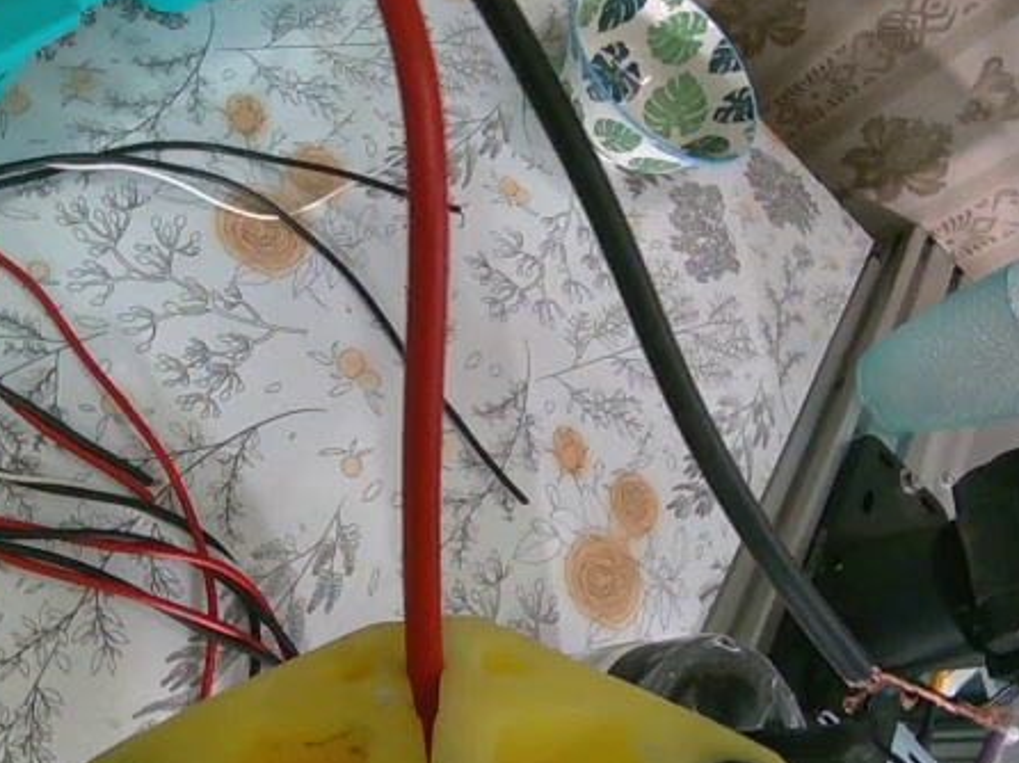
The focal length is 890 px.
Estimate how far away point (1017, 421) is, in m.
0.59
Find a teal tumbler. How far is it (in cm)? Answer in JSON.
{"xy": [979, 352], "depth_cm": 45.1}
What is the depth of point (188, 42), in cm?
38.2
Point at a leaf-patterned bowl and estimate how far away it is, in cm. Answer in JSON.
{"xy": [659, 65], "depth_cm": 49.9}
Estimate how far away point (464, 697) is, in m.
0.07
